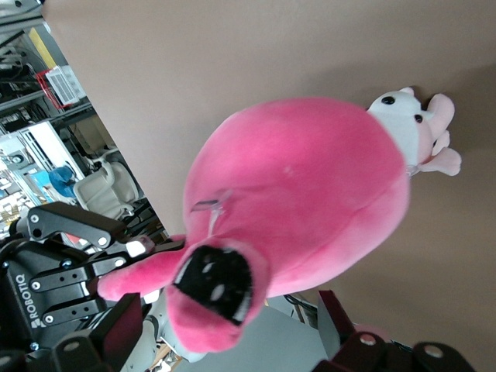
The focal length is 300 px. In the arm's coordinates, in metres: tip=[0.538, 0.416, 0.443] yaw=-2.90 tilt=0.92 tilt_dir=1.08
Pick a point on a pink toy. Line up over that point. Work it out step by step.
Pink toy: pixel (297, 189)
Going straight down, the gripper lands at: (448, 64)
Offset right in the picture ≈ -0.001 m
Offset up in the picture ≈ 0.037 m (measured in the arm's xy plane; from this camera angle, the point appears below the landing spot)
Picture right, in the arm's axes = (cos(yaw), sin(yaw)) = (cos(-2.90), sin(-2.90)) = (-0.971, -0.239)
Picture up, in the arm's axes = (-sin(yaw), cos(yaw)) = (0.239, -0.971)
Move = offset right × picture right + offset up × picture up = -0.001 × (-0.971, -0.239) + 0.037 × (0.239, -0.971) = (0.010, -0.036) m
New position = tip + move = (0.538, 0.416) + (0.010, -0.036) = (0.548, 0.380) m
Length of the move = √(0.010² + (-0.036)²) = 0.037 m
Lined up to begin with (within 0.02 m)? 0.037 ≥ 0.02, so no
